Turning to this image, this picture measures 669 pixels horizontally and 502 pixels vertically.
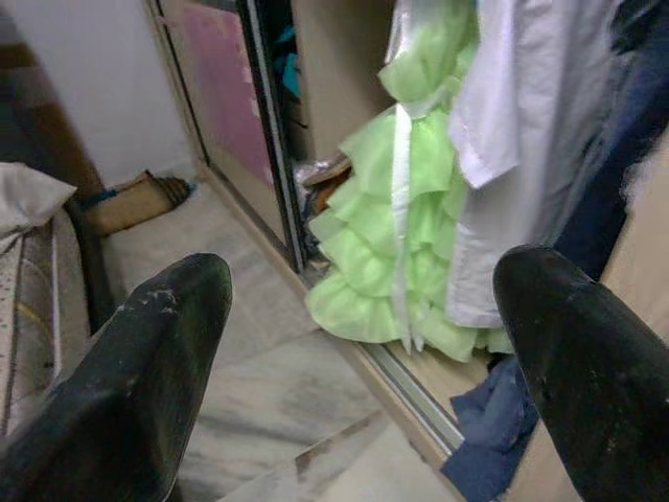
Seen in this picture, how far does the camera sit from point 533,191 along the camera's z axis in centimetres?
49.2

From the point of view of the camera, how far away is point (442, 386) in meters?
0.836

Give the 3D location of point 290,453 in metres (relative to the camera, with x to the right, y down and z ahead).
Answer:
(-0.096, 0.411, 0.860)

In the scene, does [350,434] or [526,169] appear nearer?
[526,169]

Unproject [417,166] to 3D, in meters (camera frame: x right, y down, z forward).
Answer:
(0.121, -0.127, 0.646)

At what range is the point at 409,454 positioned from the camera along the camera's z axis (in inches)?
32.72

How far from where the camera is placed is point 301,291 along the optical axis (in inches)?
46.48

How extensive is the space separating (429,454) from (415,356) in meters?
0.188

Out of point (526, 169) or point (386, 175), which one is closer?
point (526, 169)

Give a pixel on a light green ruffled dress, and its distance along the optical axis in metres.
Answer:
[404, 226], 0.692 metres

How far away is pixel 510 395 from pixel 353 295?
1.041 feet

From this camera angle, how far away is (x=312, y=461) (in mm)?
842

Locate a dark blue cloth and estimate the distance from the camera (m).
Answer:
[486,428], 0.700 m

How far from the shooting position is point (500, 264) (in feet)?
0.328

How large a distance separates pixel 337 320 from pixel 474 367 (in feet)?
0.944

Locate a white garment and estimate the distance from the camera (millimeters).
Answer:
[529,136], 460 millimeters

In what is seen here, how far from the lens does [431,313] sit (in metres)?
0.773

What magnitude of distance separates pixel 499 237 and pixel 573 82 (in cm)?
19.9

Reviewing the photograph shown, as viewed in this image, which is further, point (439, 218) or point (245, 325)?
point (245, 325)

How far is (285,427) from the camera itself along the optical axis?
0.902m

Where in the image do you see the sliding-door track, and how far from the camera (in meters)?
(404,381), 0.866 meters
